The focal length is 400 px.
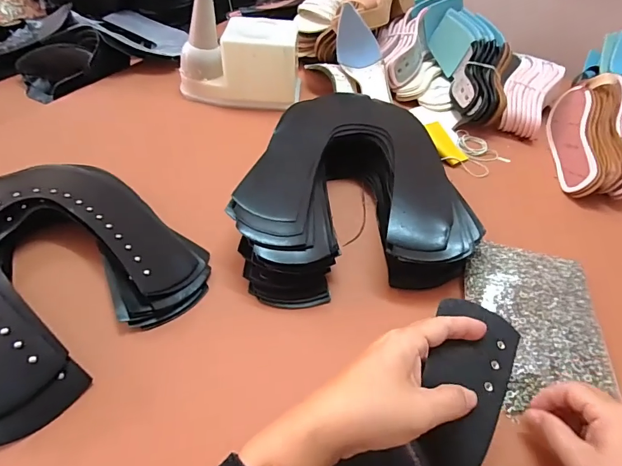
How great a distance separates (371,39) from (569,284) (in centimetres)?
46.7

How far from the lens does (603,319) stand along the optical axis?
0.418 metres

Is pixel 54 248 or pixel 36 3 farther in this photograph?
pixel 36 3

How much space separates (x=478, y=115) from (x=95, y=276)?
1.853 ft

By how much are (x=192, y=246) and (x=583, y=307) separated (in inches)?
16.37

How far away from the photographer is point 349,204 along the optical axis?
0.513 m

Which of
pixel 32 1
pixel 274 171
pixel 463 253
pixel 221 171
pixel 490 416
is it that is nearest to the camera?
pixel 490 416

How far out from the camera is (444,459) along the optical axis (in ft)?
0.948

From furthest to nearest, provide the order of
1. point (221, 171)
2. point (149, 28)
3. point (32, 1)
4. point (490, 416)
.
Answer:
point (32, 1) > point (149, 28) > point (221, 171) > point (490, 416)

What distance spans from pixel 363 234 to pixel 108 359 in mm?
284

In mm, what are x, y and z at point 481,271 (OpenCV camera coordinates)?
(183, 40, 425)

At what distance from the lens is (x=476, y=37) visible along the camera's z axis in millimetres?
661

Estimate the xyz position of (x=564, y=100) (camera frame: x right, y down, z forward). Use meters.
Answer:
(0.430, -0.225, 0.639)

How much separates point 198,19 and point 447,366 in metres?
0.580

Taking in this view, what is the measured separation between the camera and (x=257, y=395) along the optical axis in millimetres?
393

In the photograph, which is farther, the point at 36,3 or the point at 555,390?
the point at 36,3

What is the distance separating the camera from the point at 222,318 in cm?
41.4

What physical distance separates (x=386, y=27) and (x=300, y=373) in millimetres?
632

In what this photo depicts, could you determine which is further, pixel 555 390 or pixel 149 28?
pixel 149 28

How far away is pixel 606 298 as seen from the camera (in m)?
0.429

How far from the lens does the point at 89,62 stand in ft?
2.237

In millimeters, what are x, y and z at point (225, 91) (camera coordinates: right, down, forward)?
(-138, -233, 648)

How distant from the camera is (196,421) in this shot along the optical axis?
14.77 inches
